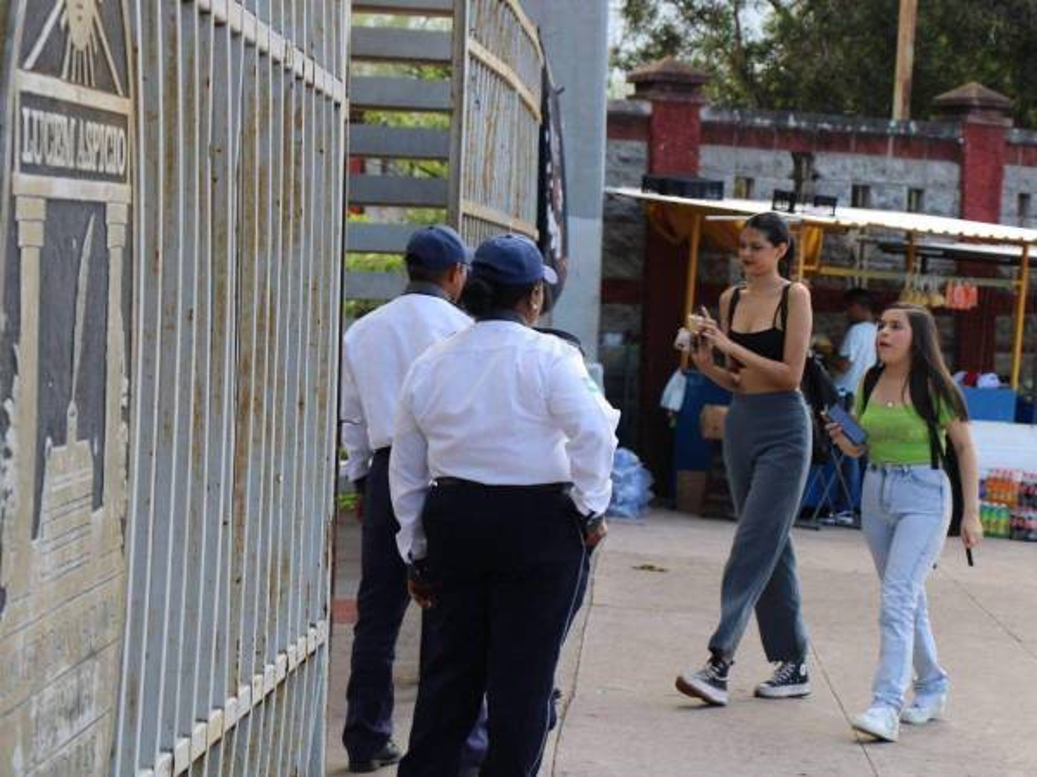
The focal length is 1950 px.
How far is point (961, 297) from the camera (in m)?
16.83
